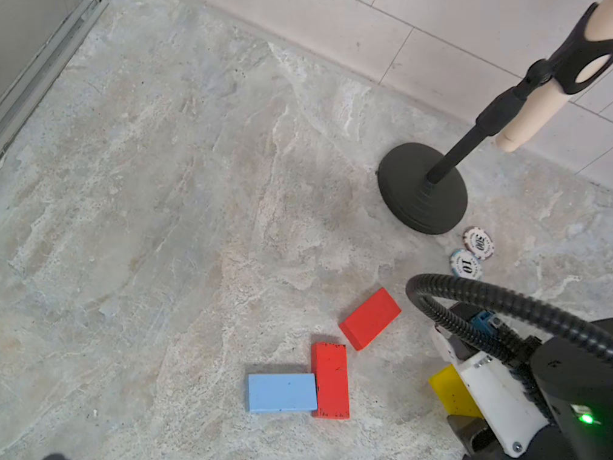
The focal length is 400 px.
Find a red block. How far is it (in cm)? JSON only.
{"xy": [377, 311], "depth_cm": 38.8}
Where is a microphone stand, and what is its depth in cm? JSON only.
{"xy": [421, 182], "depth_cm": 46.7}
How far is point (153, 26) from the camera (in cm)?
47.9
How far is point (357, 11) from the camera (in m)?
0.50
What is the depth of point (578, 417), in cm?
17.3
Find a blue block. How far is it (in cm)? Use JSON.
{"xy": [284, 391], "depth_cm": 33.6}
